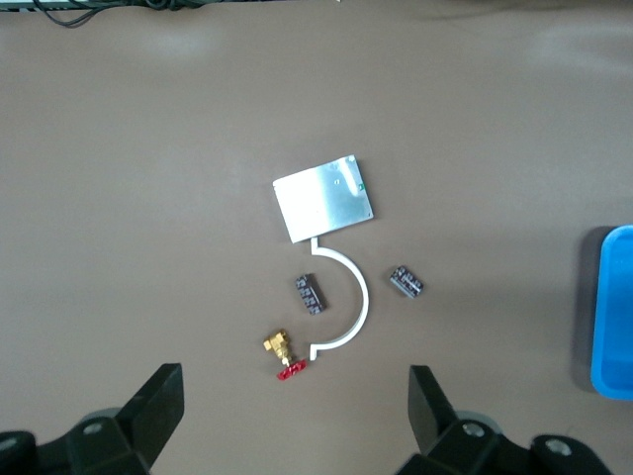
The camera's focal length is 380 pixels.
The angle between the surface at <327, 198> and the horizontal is 1°.
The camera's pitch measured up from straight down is 7°.
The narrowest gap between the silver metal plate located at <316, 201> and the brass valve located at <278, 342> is 0.150 m.
